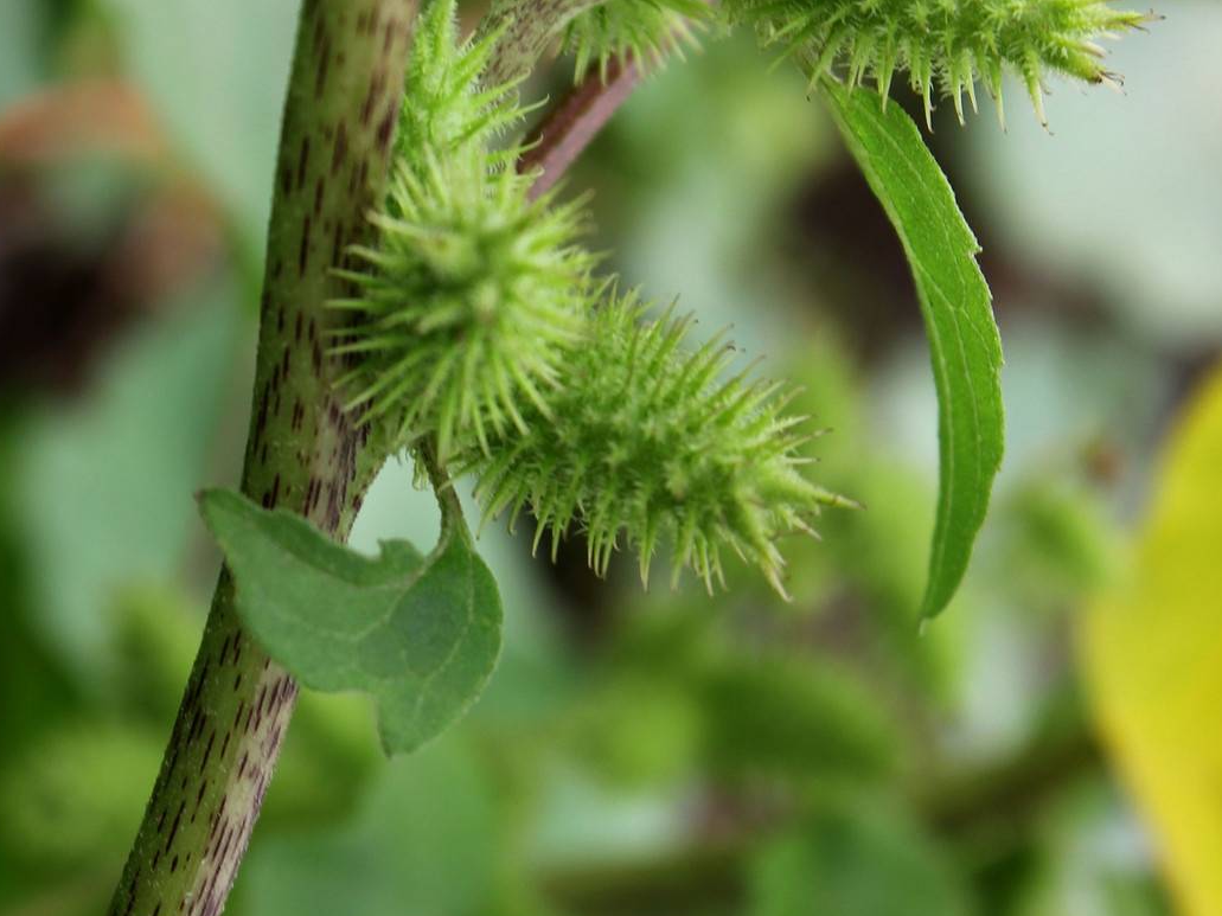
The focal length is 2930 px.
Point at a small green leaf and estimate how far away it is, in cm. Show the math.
Location: (944, 324)
Edges: (897, 107), (952, 597)
Size in the image = √((952 - 897)² + (597 - 107)²) = 493 px
Actual size ≈ 2.3 cm
Distance = focal length × actual size / size in the image = 2930 × 2.3 / 493 = 13.7 cm
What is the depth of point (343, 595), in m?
0.125
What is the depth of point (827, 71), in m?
0.131
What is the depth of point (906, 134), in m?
0.134
